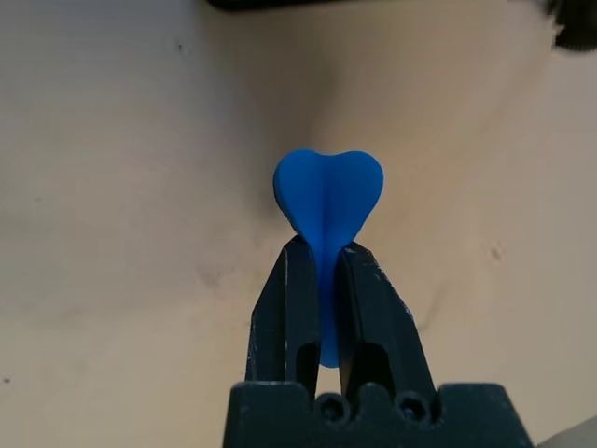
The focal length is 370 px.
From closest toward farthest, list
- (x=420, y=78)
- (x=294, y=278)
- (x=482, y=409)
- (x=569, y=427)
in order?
(x=482, y=409)
(x=294, y=278)
(x=420, y=78)
(x=569, y=427)

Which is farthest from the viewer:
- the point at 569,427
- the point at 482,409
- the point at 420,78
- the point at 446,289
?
the point at 569,427

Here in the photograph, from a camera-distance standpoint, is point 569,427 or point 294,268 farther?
point 569,427

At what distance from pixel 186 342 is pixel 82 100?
11.6cm

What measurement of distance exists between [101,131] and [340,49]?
97 mm

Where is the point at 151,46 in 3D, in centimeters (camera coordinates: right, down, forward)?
(-4.9, -6.2, 12.7)

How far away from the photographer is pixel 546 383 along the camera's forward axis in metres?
0.314

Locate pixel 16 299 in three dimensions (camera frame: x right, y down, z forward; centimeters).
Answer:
(-11.2, 3.0, 14.7)

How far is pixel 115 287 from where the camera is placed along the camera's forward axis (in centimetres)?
15.8

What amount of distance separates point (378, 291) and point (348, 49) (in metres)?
0.104

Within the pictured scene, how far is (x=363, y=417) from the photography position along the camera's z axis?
58 millimetres

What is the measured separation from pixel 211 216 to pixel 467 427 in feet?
0.407

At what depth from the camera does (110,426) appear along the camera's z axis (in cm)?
18.6

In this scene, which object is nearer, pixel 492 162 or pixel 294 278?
pixel 294 278

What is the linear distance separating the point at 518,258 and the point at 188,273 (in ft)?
0.670

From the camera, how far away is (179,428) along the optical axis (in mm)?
201

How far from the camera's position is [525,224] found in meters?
0.224

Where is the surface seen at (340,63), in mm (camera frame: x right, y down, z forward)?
(19, -65, 148)

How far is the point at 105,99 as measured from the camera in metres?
0.129

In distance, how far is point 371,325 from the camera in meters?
0.081

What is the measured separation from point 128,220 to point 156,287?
3.4 centimetres

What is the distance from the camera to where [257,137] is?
151 millimetres

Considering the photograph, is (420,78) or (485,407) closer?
(485,407)
